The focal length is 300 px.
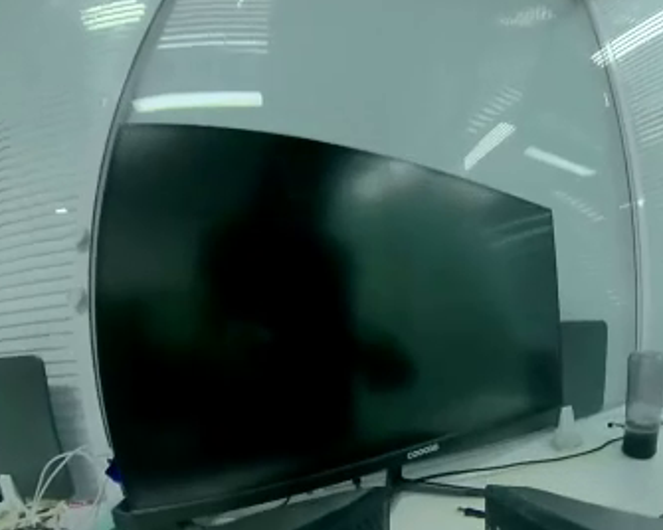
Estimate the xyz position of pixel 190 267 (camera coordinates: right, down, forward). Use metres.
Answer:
(-0.123, -0.001, 0.275)

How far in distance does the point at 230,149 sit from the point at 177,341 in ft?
0.591

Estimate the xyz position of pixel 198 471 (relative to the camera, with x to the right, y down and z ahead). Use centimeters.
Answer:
(-13.1, 17.0, 23.4)

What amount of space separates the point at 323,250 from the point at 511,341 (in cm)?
28.7

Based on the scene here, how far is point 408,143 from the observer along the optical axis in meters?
0.568

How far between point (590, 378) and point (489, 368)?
1.325ft

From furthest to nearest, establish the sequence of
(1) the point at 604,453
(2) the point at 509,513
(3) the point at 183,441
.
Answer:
(1) the point at 604,453, (3) the point at 183,441, (2) the point at 509,513

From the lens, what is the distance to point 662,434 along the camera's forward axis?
288 mm

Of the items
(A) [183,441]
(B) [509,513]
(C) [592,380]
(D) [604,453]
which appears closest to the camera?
(B) [509,513]

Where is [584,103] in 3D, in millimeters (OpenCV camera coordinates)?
(679, -542, 667)

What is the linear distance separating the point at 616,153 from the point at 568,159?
0.864 ft

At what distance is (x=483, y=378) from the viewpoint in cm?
33.2

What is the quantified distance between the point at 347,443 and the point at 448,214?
0.977 ft

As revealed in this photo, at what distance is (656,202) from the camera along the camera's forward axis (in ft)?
1.809

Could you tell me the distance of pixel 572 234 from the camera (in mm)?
579

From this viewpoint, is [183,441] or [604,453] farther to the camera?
[604,453]

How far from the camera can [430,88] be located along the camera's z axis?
0.597 m

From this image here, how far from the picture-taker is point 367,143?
55.8 centimetres

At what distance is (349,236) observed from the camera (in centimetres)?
32.2

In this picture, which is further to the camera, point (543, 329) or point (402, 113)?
point (402, 113)

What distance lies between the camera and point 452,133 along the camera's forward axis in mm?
583

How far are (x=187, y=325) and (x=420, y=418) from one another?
0.254 m

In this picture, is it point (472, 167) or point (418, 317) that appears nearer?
point (418, 317)
